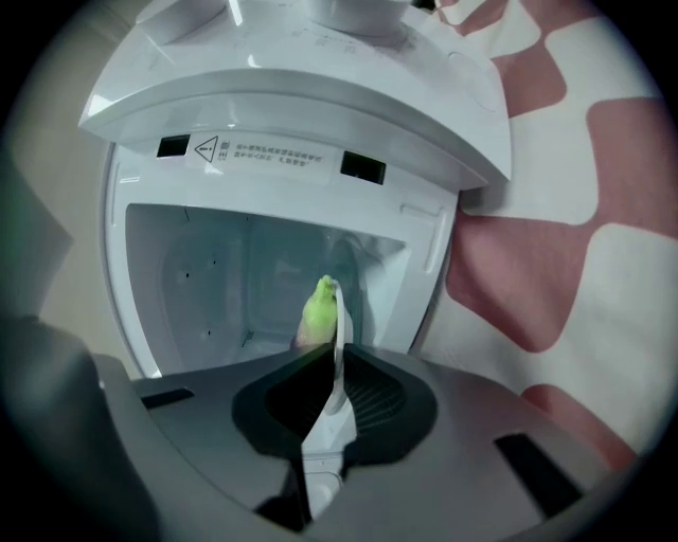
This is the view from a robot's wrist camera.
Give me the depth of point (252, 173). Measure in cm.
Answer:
Its depth is about 6.2 cm.
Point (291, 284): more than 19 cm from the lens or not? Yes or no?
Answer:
Yes.
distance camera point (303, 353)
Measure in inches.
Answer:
I'd estimate 3.4 in.
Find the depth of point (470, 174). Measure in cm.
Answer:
The camera is 6.2 cm from point (470, 174).
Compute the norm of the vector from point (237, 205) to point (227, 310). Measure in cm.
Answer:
My estimate is 27.7 cm.
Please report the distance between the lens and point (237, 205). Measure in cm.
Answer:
Roughly 6.5 cm.
